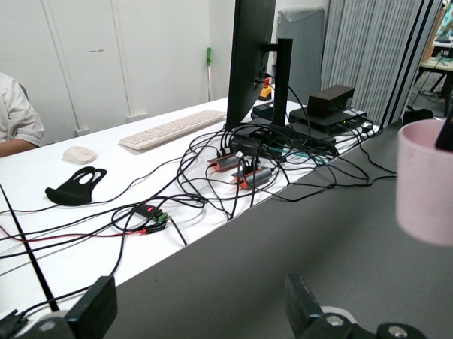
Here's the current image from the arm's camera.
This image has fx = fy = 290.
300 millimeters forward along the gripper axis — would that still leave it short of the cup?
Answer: no
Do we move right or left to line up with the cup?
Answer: right
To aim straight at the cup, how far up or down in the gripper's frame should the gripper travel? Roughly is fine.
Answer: 54 millimeters up
